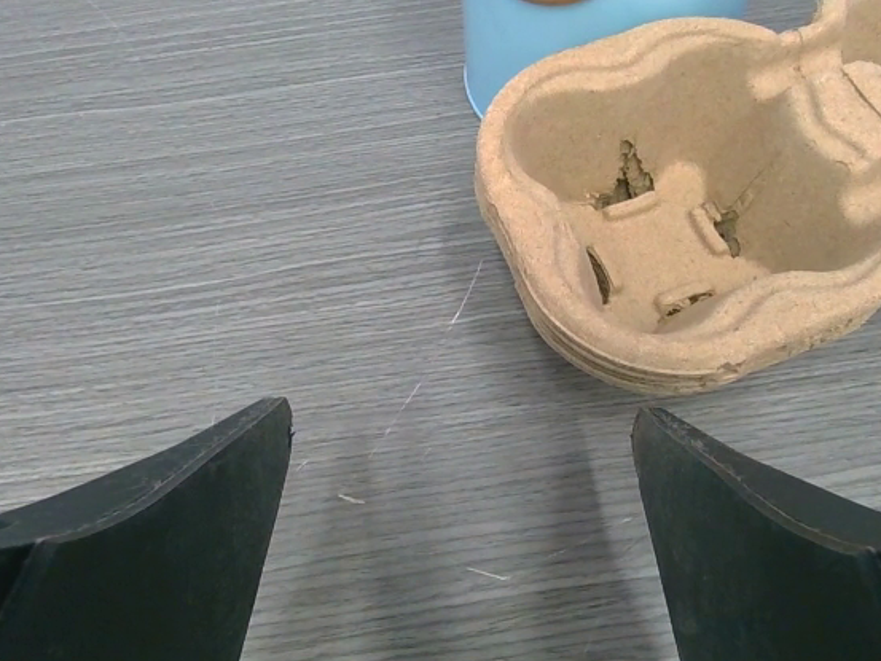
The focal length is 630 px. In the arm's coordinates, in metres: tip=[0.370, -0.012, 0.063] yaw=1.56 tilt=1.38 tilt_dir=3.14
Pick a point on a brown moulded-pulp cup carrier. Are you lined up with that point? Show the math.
Brown moulded-pulp cup carrier: pixel (709, 191)
Spot straight below the gripper: (467, 484)
Error right in the image ≈ 0.081 m
Error up in the image ≈ 0.089 m
Image right, in the arm's axes = (cos(yaw), sin(yaw)) = (cos(1.56), sin(1.56)) = (0.011, 1.000)
Image up, in the arm's axes = (-sin(yaw), cos(yaw)) = (-1.000, 0.011)
Move = error right · image right + error up · image up = 0.081 · (0.011, 1.000) + 0.089 · (-1.000, 0.011) = (-0.088, 0.082) m
New position = tip + move = (0.370, -0.012) + (-0.088, 0.082) = (0.282, 0.070) m
Length of the move = √((-0.088)² + 0.082²) = 0.120 m
Lined up (within 0.02 m)? 0.120 ≥ 0.02, so no
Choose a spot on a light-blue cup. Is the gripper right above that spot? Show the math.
Light-blue cup: pixel (510, 32)
Spot straight below the gripper: (467, 484)
Error right in the image ≈ 0.017 m
Error up in the image ≈ 0.134 m
Image right, in the arm's axes = (cos(yaw), sin(yaw)) = (cos(1.56), sin(1.56)) = (0.011, 1.000)
Image up, in the arm's axes = (-sin(yaw), cos(yaw)) = (-1.000, 0.011)
Move = error right · image right + error up · image up = 0.017 · (0.011, 1.000) + 0.134 · (-1.000, 0.011) = (-0.134, 0.018) m
New position = tip + move = (0.370, -0.012) + (-0.134, 0.018) = (0.236, 0.006) m
Length of the move = √((-0.134)² + 0.018²) = 0.135 m
Lined up (within 0.02 m)? 0.135 ≥ 0.02, so no
